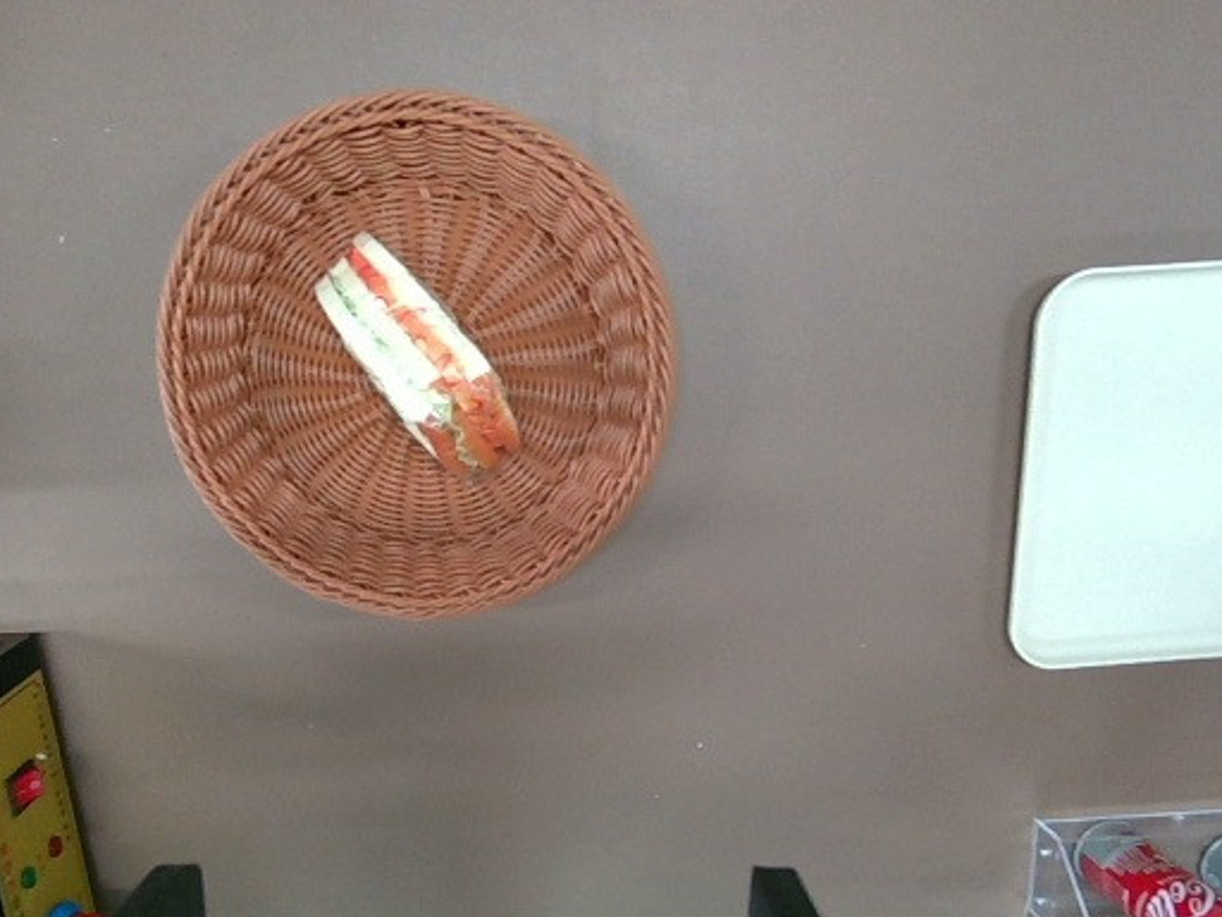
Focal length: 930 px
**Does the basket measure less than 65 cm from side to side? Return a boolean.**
true

